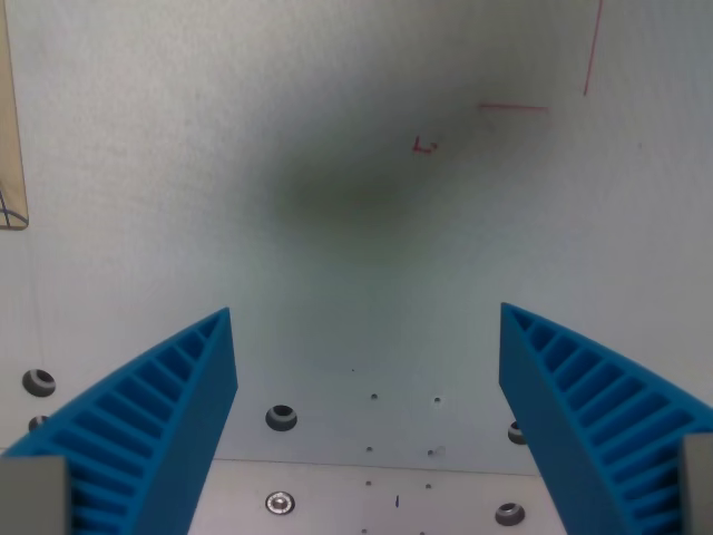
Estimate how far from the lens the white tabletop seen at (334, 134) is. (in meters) 0.33 m.
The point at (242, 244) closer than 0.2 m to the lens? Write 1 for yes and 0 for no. 0
